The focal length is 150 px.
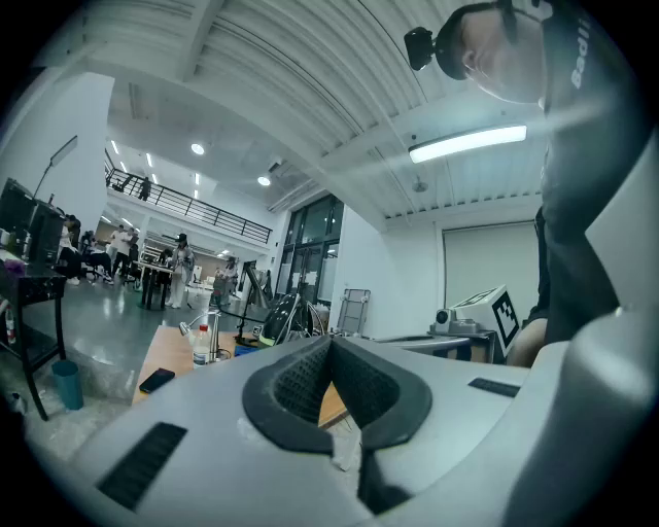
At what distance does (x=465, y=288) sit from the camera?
7.154 feet

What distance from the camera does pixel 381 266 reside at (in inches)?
127.37

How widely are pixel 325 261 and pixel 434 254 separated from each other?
3.012 metres

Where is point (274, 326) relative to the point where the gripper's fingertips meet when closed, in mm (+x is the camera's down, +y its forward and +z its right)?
(309, 697, -320)

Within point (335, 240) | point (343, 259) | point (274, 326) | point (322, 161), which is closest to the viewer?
point (274, 326)

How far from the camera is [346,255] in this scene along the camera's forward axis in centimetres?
389.2

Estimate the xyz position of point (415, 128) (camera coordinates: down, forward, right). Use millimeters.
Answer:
(-1338, 1140, 848)

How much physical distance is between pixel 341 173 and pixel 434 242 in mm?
2133

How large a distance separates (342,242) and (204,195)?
17.502ft

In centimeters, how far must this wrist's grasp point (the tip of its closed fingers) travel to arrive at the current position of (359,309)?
326.9

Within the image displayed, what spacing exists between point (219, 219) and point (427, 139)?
6512 millimetres

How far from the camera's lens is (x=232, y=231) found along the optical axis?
213.63 inches

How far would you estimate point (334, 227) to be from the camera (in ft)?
15.842

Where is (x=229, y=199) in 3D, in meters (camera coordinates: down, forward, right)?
(-2.468, 5.191, -3.932)

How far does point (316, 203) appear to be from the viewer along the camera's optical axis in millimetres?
5853

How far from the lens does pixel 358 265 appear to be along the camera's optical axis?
3.590 meters

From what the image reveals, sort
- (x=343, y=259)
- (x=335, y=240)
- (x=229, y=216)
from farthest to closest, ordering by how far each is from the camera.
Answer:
(x=229, y=216)
(x=335, y=240)
(x=343, y=259)

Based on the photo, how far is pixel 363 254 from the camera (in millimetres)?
3580

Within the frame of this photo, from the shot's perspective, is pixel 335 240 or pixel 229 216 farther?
pixel 229 216

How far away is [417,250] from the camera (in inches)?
111.34

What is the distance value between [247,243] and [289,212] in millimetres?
2203

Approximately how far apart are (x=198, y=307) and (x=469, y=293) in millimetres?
5659

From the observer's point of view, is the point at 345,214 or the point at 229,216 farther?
the point at 229,216

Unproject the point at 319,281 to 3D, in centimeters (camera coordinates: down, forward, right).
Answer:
(58.7, 470.6, -31.8)

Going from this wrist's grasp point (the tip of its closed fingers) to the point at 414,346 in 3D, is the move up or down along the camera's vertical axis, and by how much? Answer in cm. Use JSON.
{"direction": "down", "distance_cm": 2.5}

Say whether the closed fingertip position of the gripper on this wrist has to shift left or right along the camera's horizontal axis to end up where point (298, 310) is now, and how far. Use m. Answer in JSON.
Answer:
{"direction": "left", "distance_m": 0.194}

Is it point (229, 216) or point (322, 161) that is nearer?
point (322, 161)
